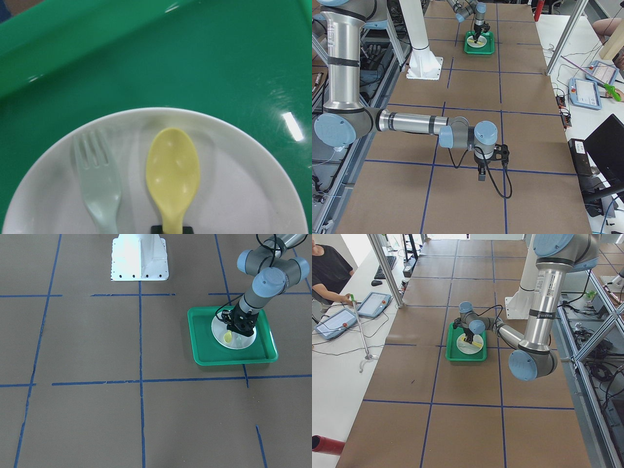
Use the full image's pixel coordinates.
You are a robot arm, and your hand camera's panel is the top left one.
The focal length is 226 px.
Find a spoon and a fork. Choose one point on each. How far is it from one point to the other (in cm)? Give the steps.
Spoon: at (173, 171), depth: about 14.7 cm
Fork: at (97, 180), depth: about 15.2 cm
Difference across the image: about 5.1 cm
Depth difference = 15.2 - 14.7 = 0.5 cm
Straight-line distance = sqrt(difference across the image^2 + depth difference^2) = sqrt(5.1^2 + 0.5^2) = 5.1 cm
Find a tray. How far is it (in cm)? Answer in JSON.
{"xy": [146, 62], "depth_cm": 15.8}
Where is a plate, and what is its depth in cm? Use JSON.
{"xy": [253, 194], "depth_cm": 15.2}
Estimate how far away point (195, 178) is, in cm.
14.5
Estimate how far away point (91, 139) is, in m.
0.151
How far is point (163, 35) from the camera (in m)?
0.156
